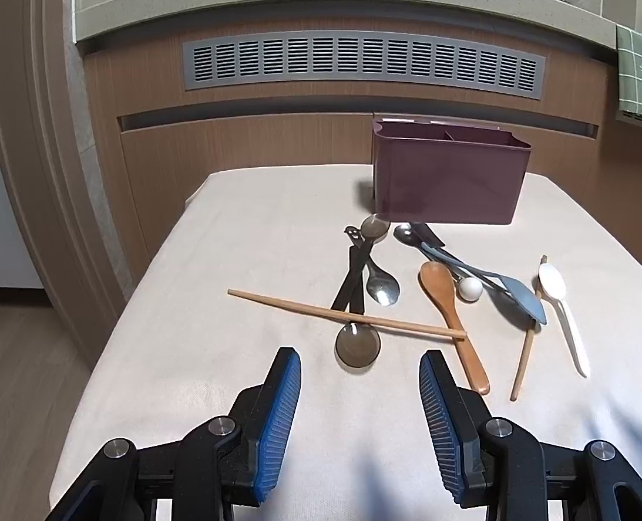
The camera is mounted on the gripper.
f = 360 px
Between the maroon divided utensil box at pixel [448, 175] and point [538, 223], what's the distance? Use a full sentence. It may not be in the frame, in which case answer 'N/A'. Going straight from the maroon divided utensil box at pixel [448, 175] to point [538, 223] covers 6.1 inches.
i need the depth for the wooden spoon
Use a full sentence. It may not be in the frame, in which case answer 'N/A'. The estimated depth of the wooden spoon from the camera is 11.0 inches.
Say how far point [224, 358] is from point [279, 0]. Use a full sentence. The distance of point [224, 358] from point [279, 0] is about 19.3 inches.
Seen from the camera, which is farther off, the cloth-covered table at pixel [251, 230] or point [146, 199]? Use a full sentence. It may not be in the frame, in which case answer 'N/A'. Between the cloth-covered table at pixel [251, 230] and point [146, 199], the greater distance from the camera belongs to point [146, 199].
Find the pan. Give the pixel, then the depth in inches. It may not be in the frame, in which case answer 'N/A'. N/A
